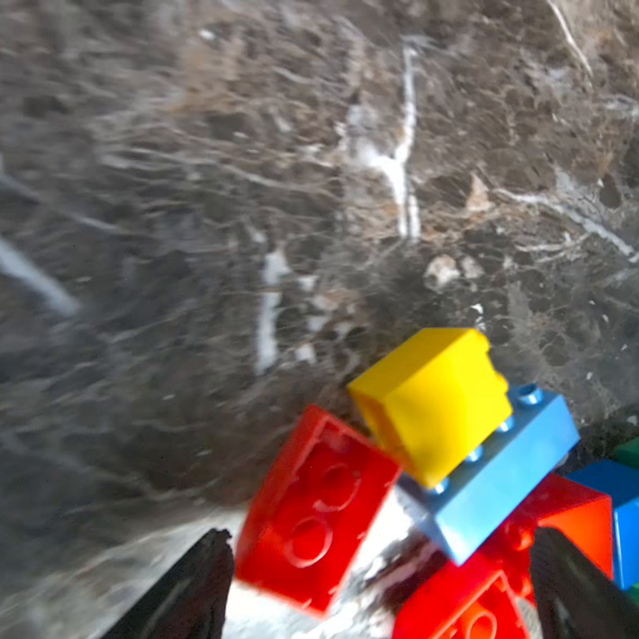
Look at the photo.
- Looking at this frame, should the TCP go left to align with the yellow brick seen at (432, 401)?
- nope
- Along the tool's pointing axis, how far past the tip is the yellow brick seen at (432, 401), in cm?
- around 3.3 cm
